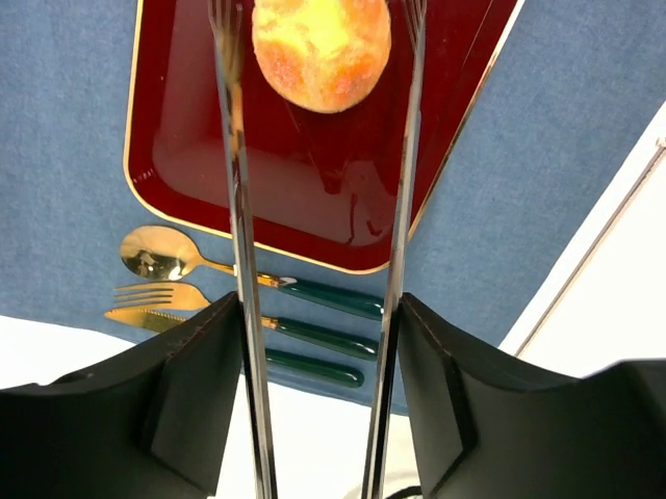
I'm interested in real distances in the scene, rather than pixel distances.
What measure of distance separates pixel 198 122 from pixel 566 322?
28.4cm

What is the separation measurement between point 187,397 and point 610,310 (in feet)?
1.00

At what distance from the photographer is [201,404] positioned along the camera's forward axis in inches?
3.88

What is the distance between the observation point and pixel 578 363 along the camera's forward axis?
315 mm

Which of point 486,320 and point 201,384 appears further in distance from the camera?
point 486,320

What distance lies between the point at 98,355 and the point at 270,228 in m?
0.18

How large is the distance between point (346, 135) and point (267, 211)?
66 mm

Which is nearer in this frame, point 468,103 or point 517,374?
point 517,374

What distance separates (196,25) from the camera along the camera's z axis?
0.20 meters

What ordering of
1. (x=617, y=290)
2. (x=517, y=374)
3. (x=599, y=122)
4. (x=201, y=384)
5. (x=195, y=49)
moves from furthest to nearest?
(x=617, y=290), (x=599, y=122), (x=195, y=49), (x=201, y=384), (x=517, y=374)

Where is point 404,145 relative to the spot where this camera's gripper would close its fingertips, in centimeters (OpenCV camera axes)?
(4.5, -7.8, 8.1)

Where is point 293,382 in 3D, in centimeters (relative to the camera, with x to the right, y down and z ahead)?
(-3.4, 10.6, 32.6)

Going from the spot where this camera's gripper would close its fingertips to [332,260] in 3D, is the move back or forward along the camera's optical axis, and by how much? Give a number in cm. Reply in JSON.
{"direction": "forward", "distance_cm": 10.7}

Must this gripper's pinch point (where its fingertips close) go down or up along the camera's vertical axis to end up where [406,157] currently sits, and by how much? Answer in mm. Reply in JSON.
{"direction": "up", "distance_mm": 71}

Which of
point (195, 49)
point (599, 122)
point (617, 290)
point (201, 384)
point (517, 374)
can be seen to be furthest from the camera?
point (617, 290)

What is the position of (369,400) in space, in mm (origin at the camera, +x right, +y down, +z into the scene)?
(27, 124, 334)

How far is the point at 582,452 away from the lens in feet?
0.14

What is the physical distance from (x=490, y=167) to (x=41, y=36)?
0.829 feet

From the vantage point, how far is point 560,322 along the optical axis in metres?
0.30

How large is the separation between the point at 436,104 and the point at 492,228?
0.09 m

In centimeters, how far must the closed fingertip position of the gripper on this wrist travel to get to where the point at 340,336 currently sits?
16.0

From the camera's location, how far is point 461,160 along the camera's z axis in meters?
0.24

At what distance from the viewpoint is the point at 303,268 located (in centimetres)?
27.7

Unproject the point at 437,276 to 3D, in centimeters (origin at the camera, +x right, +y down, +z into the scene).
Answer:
(6.8, 1.8, 27.7)

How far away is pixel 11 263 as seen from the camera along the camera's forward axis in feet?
0.89

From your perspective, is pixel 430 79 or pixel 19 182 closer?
pixel 430 79

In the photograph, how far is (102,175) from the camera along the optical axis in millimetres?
243
